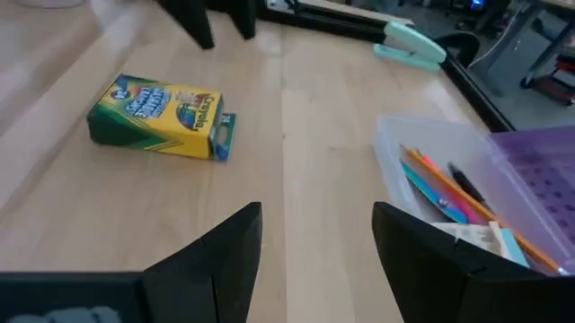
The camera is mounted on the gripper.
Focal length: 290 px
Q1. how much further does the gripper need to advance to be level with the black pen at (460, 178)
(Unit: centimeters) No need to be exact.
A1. 18

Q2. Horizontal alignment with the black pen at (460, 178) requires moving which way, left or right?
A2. right

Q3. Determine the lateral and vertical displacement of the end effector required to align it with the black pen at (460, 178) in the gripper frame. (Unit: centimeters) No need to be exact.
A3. 17 right and 6 down

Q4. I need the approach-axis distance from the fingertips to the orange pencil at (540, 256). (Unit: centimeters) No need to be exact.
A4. 9

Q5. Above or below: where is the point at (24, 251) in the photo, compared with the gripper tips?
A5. below

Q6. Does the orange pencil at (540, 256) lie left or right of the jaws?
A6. right

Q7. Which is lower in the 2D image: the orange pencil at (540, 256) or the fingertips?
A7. the orange pencil at (540, 256)

